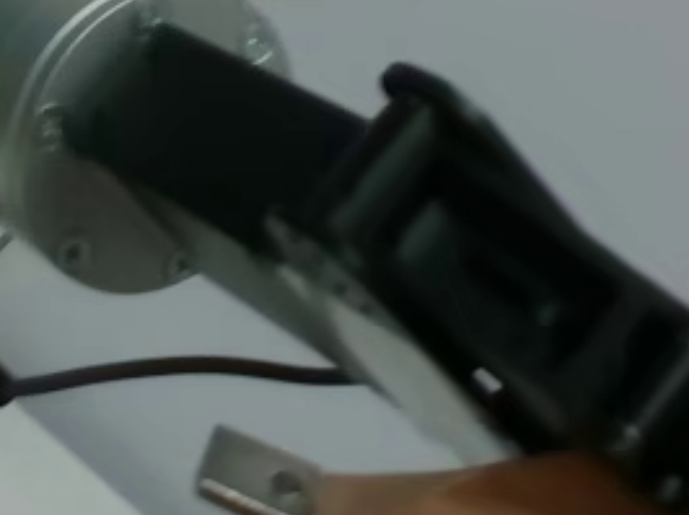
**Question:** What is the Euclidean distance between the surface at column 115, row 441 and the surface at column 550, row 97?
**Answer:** Best guess: 25.0 cm.

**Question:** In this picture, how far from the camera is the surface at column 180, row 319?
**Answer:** The depth is 69.8 cm.

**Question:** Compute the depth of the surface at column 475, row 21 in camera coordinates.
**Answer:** Roughly 65.6 cm.

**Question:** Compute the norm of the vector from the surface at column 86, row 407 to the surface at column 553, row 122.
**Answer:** Best guess: 24.5 cm.

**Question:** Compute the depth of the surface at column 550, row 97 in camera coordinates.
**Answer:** I'd say 66.5 cm.

